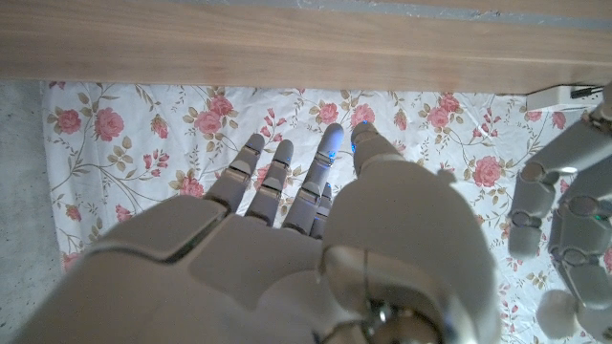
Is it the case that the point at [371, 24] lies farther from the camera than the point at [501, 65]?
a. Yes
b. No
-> b
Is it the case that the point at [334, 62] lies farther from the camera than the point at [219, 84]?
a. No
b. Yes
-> a
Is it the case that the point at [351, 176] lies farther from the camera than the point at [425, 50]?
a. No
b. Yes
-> b
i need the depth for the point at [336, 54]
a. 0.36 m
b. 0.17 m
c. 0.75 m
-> a
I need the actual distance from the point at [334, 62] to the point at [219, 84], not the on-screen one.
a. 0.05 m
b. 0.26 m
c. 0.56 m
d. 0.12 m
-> b
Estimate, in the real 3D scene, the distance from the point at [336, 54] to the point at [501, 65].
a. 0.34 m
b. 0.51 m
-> a
